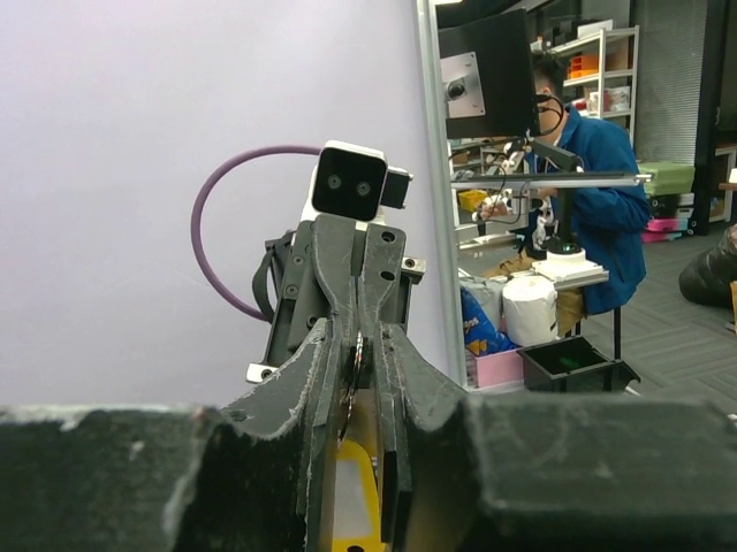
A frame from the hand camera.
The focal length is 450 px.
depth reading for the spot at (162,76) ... 68 cm
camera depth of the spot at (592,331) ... 253 cm
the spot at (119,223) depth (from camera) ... 72 cm
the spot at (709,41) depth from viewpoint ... 374 cm
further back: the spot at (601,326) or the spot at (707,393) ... the spot at (601,326)
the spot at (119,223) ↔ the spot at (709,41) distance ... 482 cm
